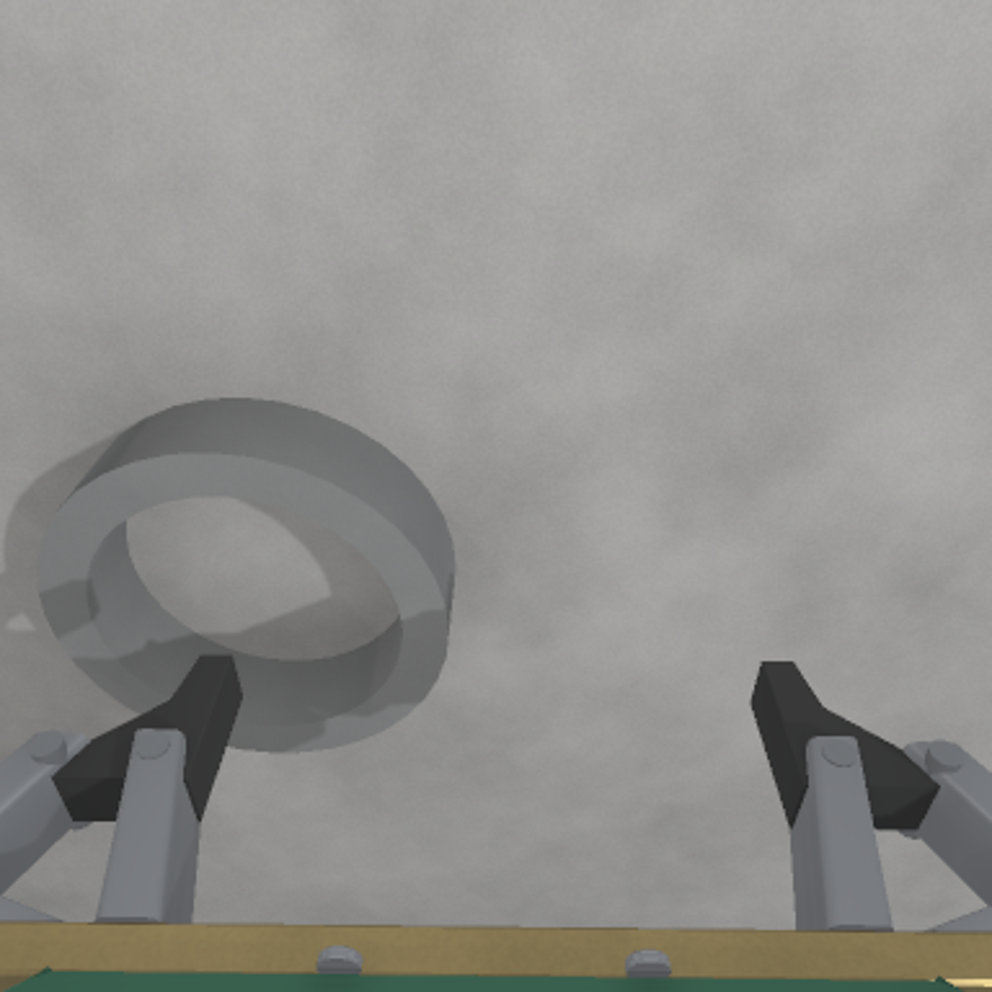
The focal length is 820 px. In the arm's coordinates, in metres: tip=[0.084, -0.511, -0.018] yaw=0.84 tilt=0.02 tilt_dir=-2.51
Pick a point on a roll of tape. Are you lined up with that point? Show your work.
Roll of tape: at (277, 471)
Going straight down, the gripper lands at: (505, 445)
Offset right in the image ≈ -0.048 m
Offset up in the image ≈ 0.007 m (measured parallel to the ground, though from here the point appears below the landing spot)
Image right, in the arm's axes = (cos(yaw), sin(yaw)) = (cos(0.84), sin(0.84)) = (0.667, 0.745)
Image up, in the arm's axes = (-sin(yaw), cos(yaw)) = (-0.745, 0.667)
Move = offset right × image right + offset up × image up = -0.048 × (0.667, 0.745) + 0.007 × (-0.745, 0.667) = (-0.037, -0.031) m
Goal = tip + move = (0.084, -0.511) + (-0.037, -0.031) = (0.047, -0.542) m
Length of the move = √((-0.037)² + (-0.031)²) = 0.048 m
Lined up (within 0.02 m)? 0.048 ≥ 0.02, so no
